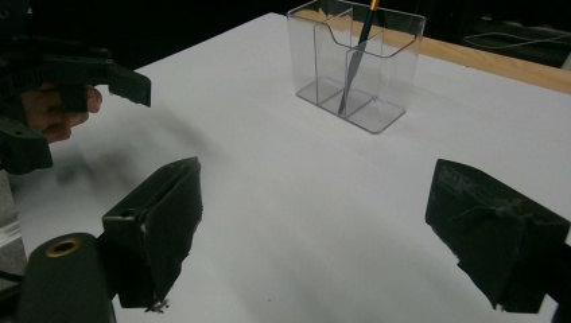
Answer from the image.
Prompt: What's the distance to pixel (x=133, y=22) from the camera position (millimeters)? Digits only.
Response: 763

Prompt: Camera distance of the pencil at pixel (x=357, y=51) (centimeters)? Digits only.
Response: 26.0

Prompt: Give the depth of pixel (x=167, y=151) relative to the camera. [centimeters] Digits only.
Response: 32.7

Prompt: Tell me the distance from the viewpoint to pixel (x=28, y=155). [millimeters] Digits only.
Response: 158

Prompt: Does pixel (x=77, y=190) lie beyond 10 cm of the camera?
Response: yes

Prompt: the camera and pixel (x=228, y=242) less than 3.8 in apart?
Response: no

